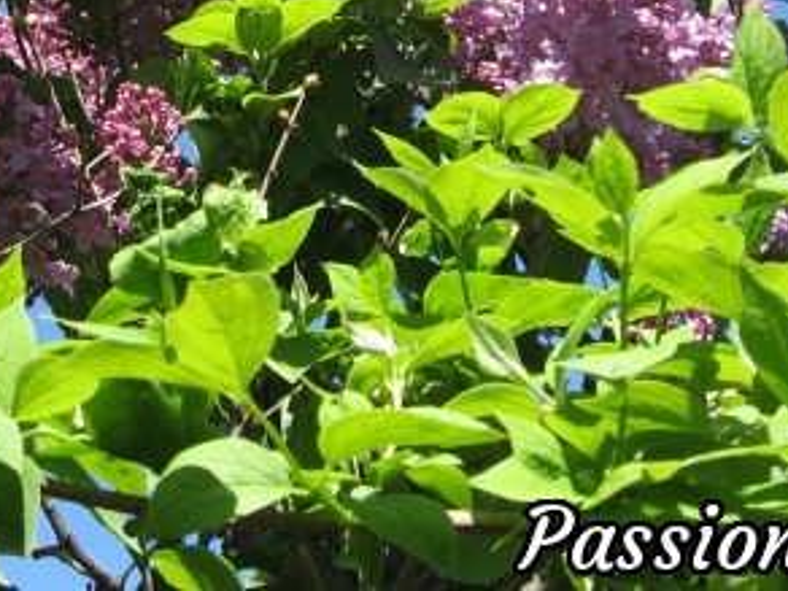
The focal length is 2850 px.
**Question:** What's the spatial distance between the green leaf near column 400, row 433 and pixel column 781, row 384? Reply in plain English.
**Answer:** Roughly 5.3 in in a straight line.

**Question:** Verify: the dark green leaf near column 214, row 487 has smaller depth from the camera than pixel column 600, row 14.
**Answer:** yes

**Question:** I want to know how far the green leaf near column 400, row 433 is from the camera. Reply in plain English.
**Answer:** The camera is 39.6 in from the green leaf near column 400, row 433.

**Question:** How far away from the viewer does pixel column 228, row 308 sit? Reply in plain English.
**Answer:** Pixel column 228, row 308 sits about 38.7 in away.

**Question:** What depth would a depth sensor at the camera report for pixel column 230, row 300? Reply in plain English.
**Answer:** Roughly 38.6 in from the viewpoint.

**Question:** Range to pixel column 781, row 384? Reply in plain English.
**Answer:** It's 38.8 in away.

